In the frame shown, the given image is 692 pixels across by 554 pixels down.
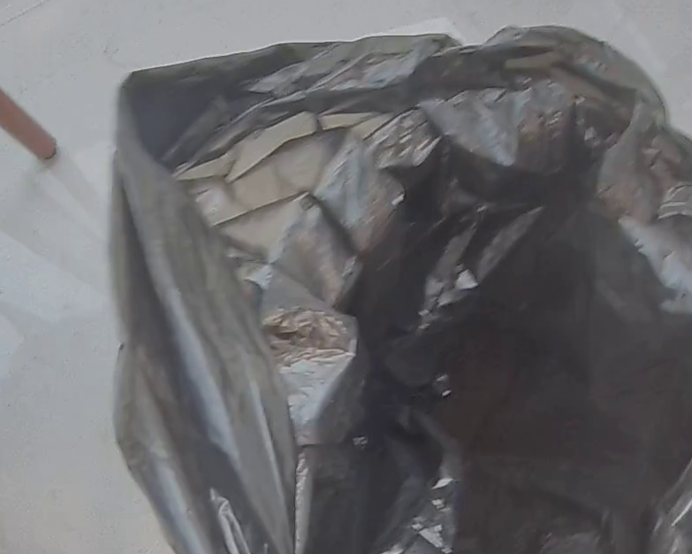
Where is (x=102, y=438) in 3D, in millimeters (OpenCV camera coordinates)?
(-203, 134, 335)

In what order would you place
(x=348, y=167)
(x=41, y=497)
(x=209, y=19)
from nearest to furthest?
(x=348, y=167) → (x=41, y=497) → (x=209, y=19)

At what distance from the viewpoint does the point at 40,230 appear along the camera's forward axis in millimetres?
384

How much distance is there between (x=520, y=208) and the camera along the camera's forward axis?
6.59 inches

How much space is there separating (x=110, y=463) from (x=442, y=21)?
0.556m

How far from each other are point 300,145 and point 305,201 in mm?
19

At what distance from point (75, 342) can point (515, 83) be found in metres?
0.378

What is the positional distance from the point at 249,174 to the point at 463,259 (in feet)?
0.301

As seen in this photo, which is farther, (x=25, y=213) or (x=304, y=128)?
(x=25, y=213)

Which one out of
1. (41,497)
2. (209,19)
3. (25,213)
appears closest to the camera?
(41,497)

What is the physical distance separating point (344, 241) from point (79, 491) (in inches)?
13.79

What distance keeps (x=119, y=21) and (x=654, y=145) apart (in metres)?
0.546

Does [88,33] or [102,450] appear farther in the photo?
[88,33]

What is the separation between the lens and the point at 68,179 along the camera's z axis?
0.402 metres

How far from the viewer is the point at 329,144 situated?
13.1 centimetres

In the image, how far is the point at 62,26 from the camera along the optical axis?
0.462 meters

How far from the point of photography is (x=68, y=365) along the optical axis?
34.9cm

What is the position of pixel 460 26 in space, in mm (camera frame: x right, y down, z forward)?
(133, -277, 489)

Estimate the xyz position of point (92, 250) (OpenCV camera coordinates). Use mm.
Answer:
(-230, -29, 382)

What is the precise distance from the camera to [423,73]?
0.469 feet

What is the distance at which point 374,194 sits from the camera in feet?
0.424

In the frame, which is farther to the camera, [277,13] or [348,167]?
[277,13]

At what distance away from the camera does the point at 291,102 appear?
0.444 feet
